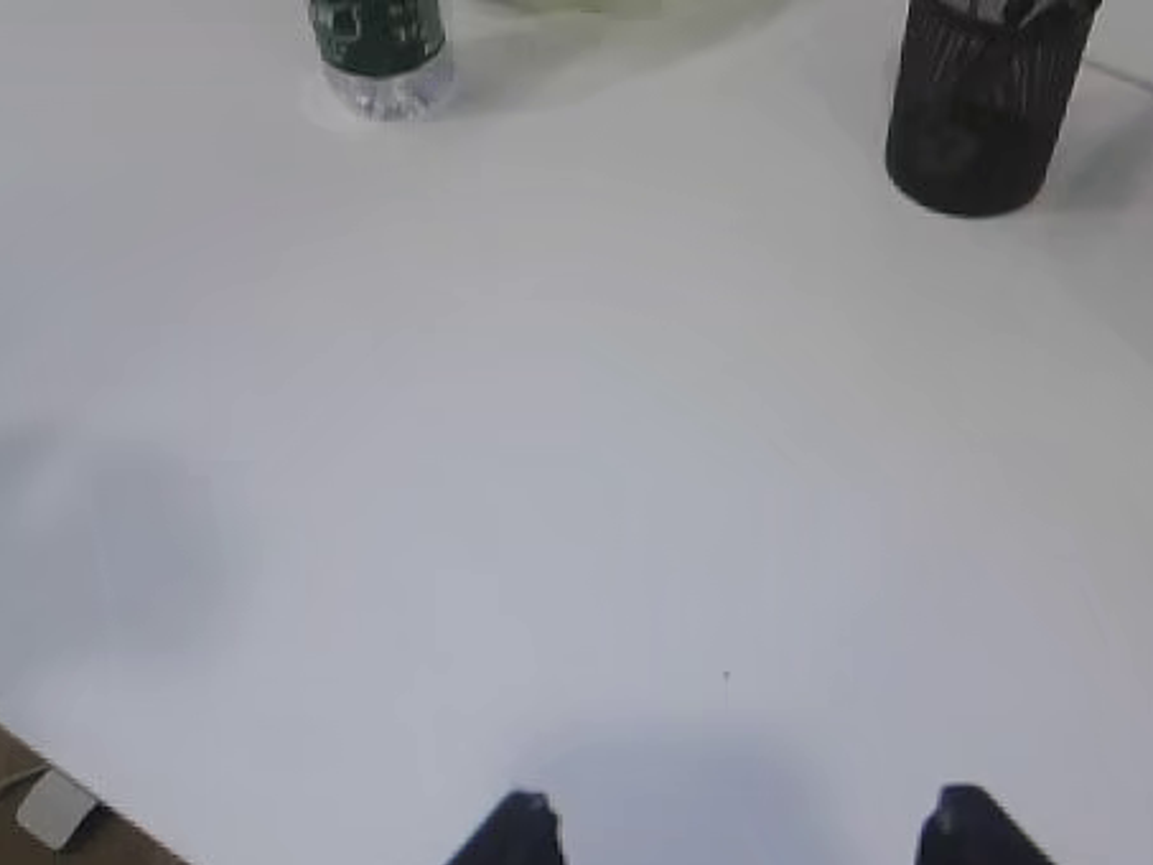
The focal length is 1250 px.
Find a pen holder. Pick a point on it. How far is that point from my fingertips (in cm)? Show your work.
Where the fingertips would meet: pixel (736, 825), depth ≈ 12.1 cm
Pen holder: pixel (988, 64), depth ≈ 52.4 cm
Ahead = object depth - fingertip depth = 52.4 - 12.1 = 40.3 cm
Right of the fingertips ≈ 10.1 cm
Down from the fingertips ≈ -23.4 cm
Distance = √(ahead² + right² + down²) = √(40.3² + 10.1² + (-23.4)²) = 47.7 cm
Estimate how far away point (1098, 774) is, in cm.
44.1
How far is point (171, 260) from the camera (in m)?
0.563
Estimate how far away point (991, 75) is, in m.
0.529
